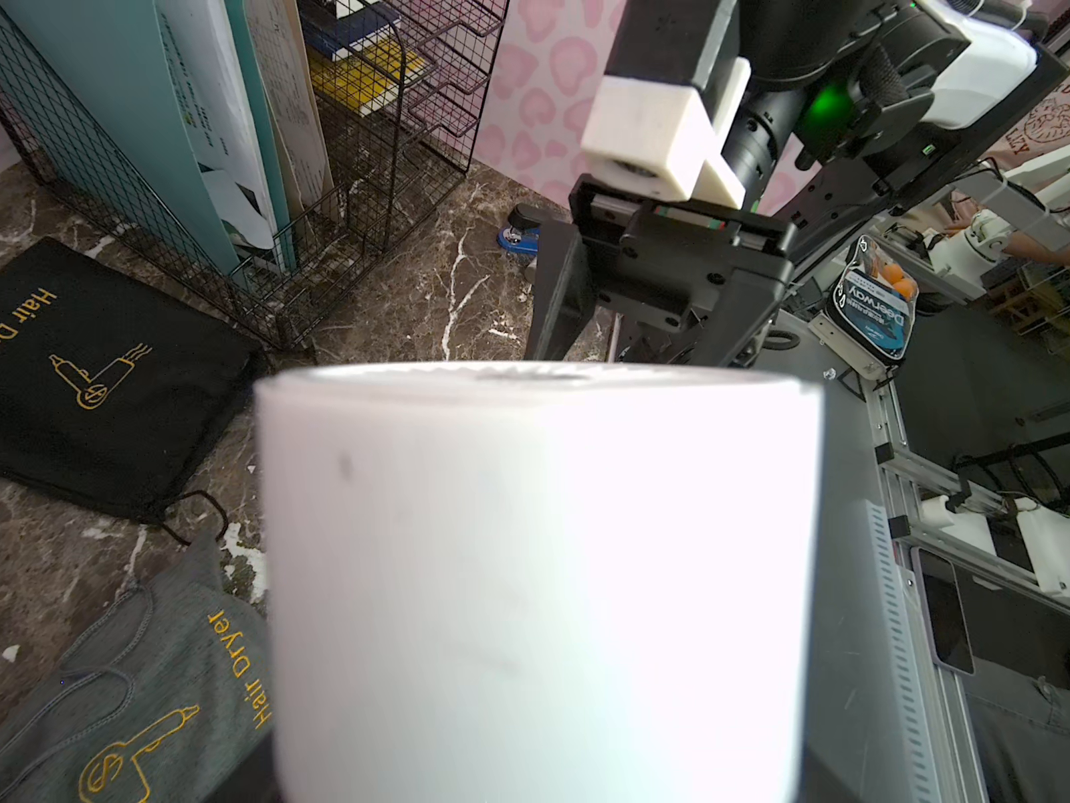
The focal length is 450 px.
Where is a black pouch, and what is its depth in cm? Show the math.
Pixel: (81, 386)
Edge pixels: (18, 481), (119, 273)
Span in the image = √((119 − 18)² + (481 − 273)²) = 231 px
True span ≈ 20.1 cm
Distance from the camera = focal length × true span / span in the image = 450 × 20.1 / 231 = 39.2 cm
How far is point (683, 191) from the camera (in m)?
0.146
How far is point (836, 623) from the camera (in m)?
0.589
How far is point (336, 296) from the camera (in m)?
0.542
